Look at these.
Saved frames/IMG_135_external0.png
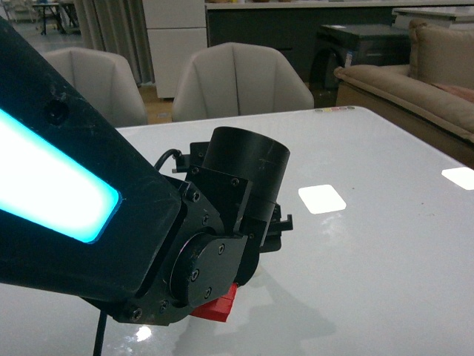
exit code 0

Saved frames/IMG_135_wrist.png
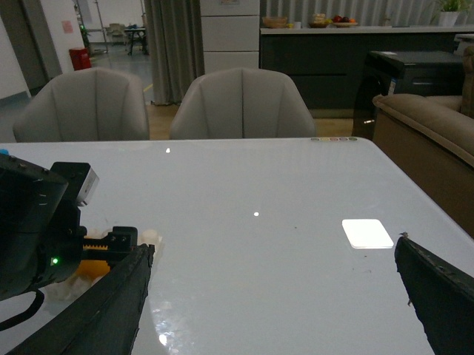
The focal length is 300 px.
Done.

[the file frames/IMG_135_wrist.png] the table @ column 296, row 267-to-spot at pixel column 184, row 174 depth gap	0.270 m
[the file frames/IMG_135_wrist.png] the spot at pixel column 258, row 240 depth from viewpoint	0.500 m
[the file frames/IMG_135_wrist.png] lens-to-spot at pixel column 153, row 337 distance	0.348 m
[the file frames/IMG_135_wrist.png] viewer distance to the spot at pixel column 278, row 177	0.687 m
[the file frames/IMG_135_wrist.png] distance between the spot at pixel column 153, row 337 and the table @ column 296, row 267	0.220 m
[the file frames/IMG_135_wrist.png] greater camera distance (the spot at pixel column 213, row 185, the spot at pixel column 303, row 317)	the spot at pixel column 213, row 185
